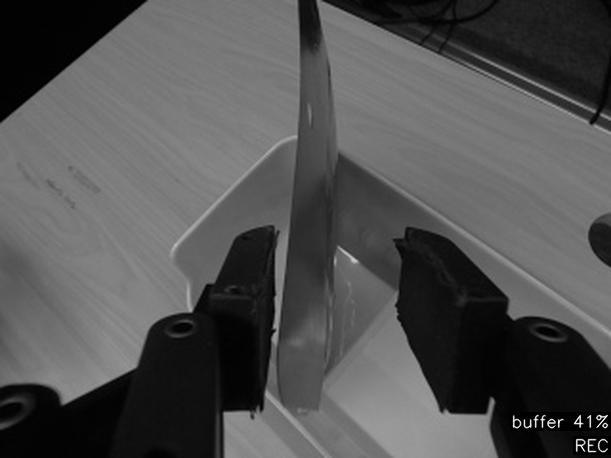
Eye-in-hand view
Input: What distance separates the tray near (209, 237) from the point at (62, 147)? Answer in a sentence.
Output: A straight line from the tray near (209, 237) to the point at (62, 147) would be 25.4 cm long.
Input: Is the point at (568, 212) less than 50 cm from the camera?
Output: yes
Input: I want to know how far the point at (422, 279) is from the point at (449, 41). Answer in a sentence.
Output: Between the point at (422, 279) and the point at (449, 41), the distance is 133.7 cm.
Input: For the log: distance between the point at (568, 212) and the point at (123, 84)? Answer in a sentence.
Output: Taking depth into account, the point at (568, 212) and the point at (123, 84) are 44.3 cm apart.
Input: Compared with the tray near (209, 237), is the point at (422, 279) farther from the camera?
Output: no
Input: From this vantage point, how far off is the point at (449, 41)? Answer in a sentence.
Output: Looking through the camera, the point at (449, 41) is about 123.1 cm away.
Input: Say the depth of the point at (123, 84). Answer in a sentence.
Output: The camera is separated from the point at (123, 84) by 44.3 cm.
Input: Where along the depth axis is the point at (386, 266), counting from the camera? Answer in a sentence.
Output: The point at (386, 266) appears at a camera distance of 31.7 cm.
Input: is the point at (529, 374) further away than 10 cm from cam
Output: no
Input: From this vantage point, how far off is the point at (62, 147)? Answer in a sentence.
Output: In camera coordinates, the point at (62, 147) has a depth of 41.8 cm.
